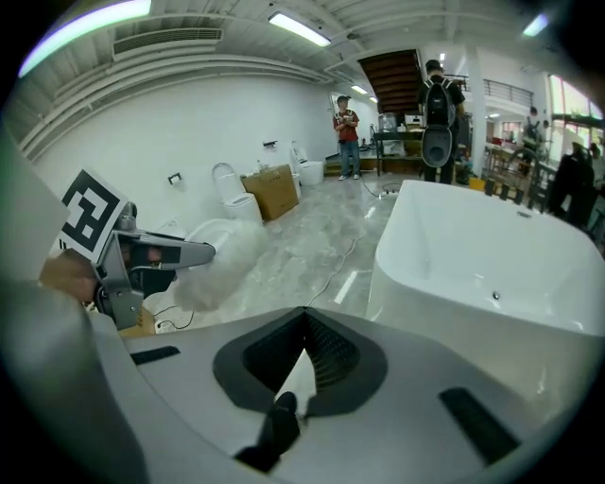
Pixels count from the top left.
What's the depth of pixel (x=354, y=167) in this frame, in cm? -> 254.3 centimeters
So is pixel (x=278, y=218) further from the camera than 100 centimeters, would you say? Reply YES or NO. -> YES
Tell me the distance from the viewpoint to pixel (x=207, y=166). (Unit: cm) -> 169.5 centimeters
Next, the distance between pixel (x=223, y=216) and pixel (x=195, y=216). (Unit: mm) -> 437 millimeters
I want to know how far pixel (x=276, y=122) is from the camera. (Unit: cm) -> 225.3 centimeters
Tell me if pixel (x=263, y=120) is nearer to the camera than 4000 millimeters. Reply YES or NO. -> YES
